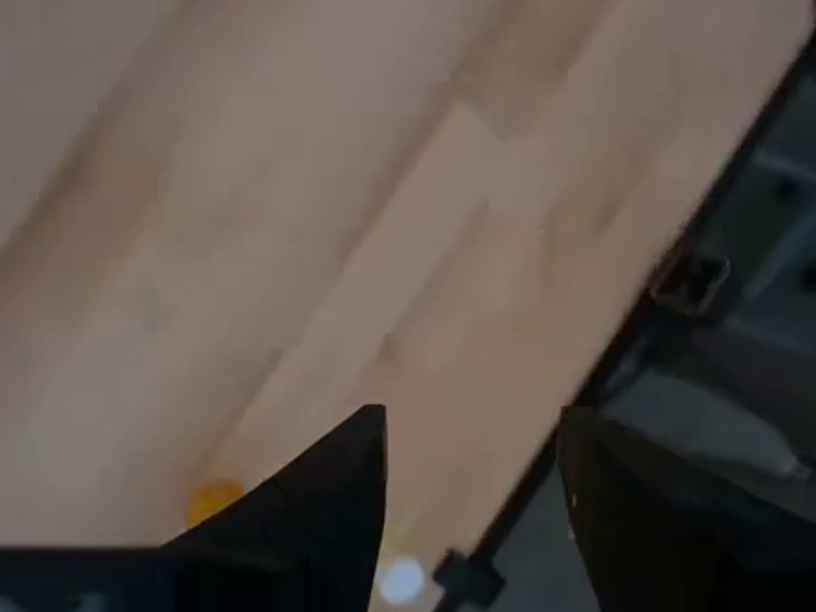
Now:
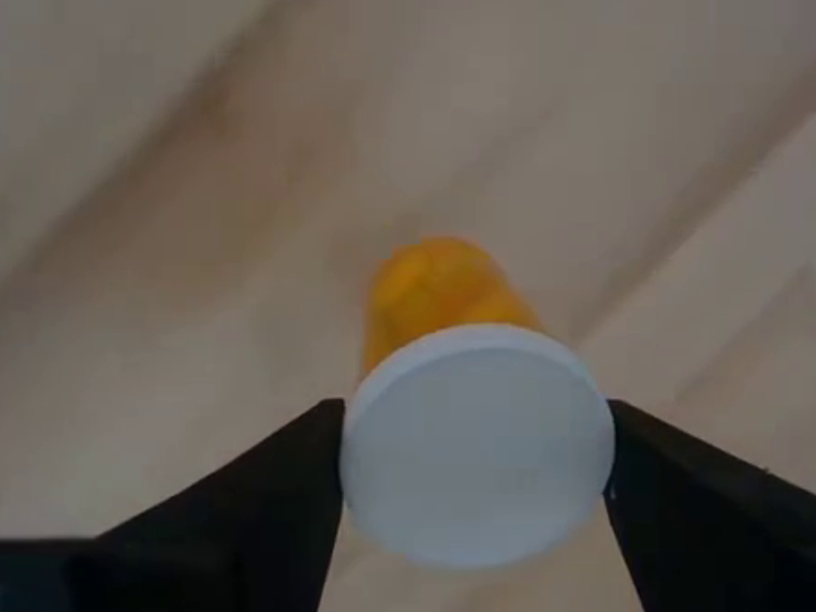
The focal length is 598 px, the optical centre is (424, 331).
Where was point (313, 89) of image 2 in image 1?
[137, 149]
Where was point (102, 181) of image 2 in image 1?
[21, 222]
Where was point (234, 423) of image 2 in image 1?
[132, 355]
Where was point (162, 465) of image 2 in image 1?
[92, 388]
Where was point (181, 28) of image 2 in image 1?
[51, 129]
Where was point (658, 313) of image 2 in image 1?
[390, 245]
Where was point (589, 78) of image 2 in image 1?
[304, 114]
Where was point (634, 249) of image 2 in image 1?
[362, 208]
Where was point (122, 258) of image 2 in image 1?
[42, 265]
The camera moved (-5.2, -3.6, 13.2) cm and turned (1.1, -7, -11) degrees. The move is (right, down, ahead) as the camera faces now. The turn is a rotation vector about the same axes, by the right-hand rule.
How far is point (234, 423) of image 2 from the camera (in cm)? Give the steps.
Match in image 1: (132, 355)
Lens distortion: small
Corrected for the turn = (132, 355) rotated by (-1.1, 7, 11) degrees = (217, 318)
Disparity in y = 318 - 423 = -105 px
Pixels from centre = 318 - 331 = -13 px
Depth = (focal length * move down - pixels from centre * move ahead) / disparity = (598 * (-3.6) - (-13) * 13.2) / (-105) = (-2152.8 - (-171.6)) / (-105) = -1981.2 / (-105) = 18.9 cm
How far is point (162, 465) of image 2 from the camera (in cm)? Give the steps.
Match in image 1: (92, 388)
Lens distortion: small
Corrected for the turn = (92, 388) rotated by (-1.1, 7, 11) degrees = (176, 342)
Disparity in y = 342 - 465 = -123 px
Pixels from centre = 342 - 331 = 11 px
Depth = (focal length * move down - pixels from centre * move ahead) / disparity = (598 * (-3.6) - 11 * 13.2) / (-123) = (-2152.8 - 145.2) / (-123) = -2298 / (-123) = 18.7 cm
